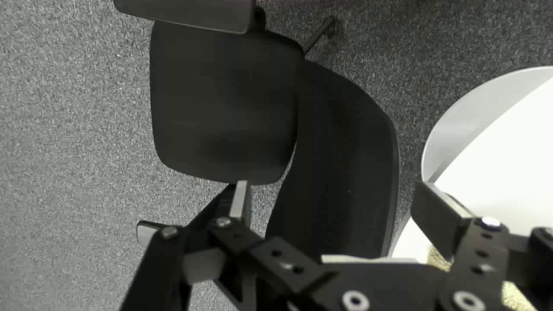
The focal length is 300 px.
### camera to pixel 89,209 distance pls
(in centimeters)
~174.2 cm

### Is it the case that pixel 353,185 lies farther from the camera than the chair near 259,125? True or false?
false

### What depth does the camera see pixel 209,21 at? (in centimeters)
~47.9 cm

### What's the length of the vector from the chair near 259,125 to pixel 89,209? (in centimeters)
~144.8 cm

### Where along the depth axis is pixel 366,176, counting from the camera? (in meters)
~0.278 m

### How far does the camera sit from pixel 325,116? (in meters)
~0.340 m

